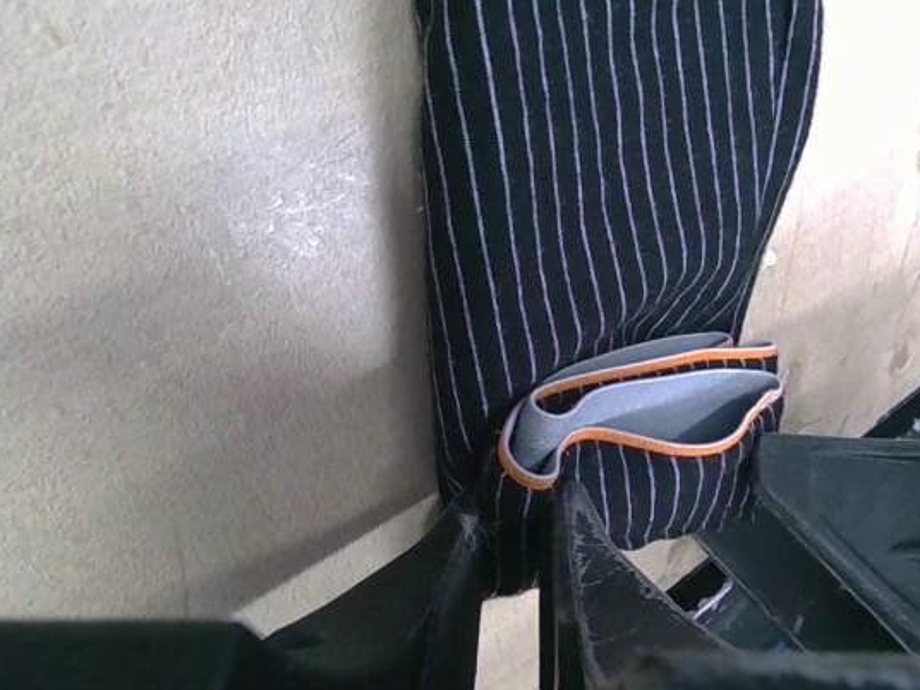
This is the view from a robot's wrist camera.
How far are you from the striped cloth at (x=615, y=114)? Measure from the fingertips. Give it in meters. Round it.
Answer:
The striped cloth at (x=615, y=114) lies roughly 0.08 meters from the fingertips.
